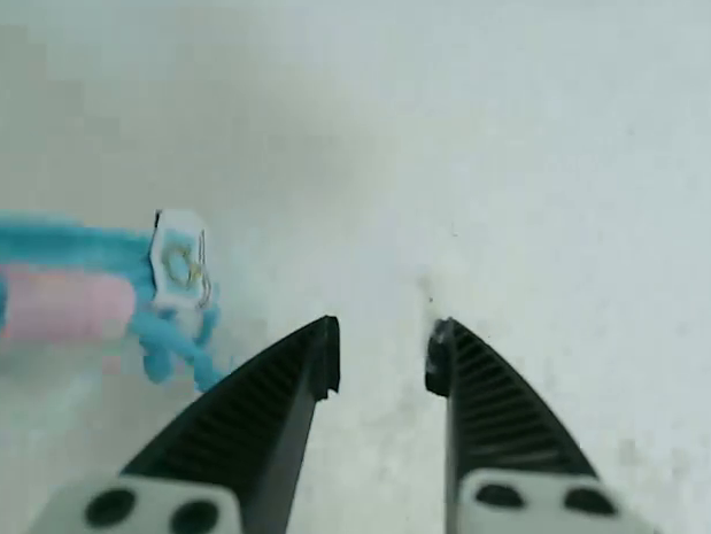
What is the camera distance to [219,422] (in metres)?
0.098

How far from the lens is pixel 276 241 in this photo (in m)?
0.235

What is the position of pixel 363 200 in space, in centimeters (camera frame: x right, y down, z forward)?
(0.4, -3.0, 23.2)

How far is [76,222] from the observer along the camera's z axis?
247 mm

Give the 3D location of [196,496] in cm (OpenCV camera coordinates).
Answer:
(-2.3, 3.3, 7.5)

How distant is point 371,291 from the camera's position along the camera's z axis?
229 millimetres

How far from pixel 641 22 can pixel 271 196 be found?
0.180 meters

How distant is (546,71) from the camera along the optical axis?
22.6cm

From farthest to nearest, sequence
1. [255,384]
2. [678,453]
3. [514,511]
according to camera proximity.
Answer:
1. [678,453]
2. [255,384]
3. [514,511]

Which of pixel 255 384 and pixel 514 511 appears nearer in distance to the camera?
pixel 514 511

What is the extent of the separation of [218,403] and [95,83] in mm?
211

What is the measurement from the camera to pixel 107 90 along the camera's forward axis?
25.1 cm

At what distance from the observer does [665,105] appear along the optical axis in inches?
8.64

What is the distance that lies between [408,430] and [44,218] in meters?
0.194

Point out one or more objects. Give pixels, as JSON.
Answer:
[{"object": "cord", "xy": [164, 334]}]

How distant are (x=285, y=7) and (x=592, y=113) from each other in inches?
5.79

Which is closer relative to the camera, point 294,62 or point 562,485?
point 562,485

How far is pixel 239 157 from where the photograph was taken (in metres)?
0.240
